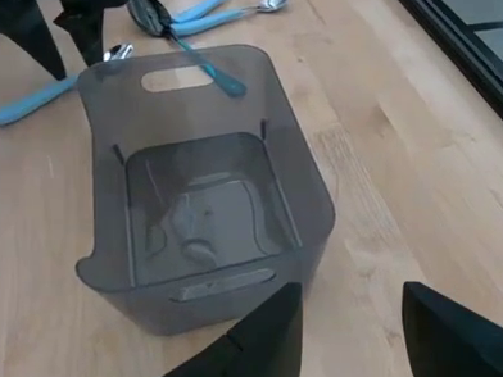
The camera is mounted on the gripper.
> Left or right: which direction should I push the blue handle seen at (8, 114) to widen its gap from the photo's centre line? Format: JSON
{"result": "left"}
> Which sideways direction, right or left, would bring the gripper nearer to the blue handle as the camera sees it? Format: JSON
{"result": "left"}
